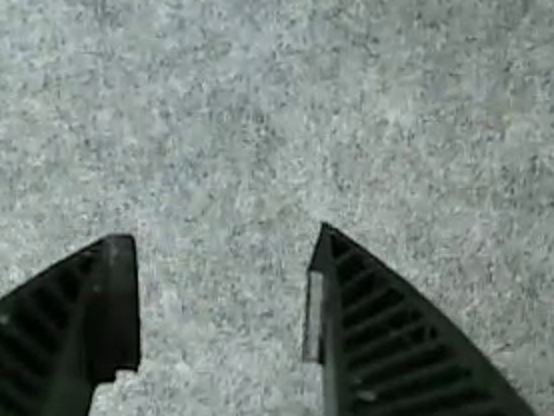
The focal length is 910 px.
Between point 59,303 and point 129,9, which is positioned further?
point 129,9

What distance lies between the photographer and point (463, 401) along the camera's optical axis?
99 mm

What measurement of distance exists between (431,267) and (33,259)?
0.10 metres

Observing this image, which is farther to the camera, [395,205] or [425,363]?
[395,205]

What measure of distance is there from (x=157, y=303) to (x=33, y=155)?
0.05 m

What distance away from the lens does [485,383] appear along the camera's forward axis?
0.10 metres

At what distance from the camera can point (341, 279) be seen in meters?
0.12

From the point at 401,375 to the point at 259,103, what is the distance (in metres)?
0.13

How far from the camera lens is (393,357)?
0.348 ft

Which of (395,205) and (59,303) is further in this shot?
(395,205)

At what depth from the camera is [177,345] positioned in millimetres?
240

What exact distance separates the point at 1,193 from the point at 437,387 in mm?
155

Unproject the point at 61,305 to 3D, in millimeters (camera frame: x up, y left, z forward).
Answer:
(-13, 28, 117)

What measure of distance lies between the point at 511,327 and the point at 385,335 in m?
0.14

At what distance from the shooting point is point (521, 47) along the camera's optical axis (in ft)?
0.76

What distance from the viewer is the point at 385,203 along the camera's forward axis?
0.24 meters

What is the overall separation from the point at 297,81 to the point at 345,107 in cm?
1.4

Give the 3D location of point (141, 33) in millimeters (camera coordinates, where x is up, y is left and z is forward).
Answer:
(43, 33, 221)

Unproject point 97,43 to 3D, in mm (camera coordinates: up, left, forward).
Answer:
(41, 44, 221)

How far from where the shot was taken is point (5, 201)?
8.97 inches

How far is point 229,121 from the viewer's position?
228mm
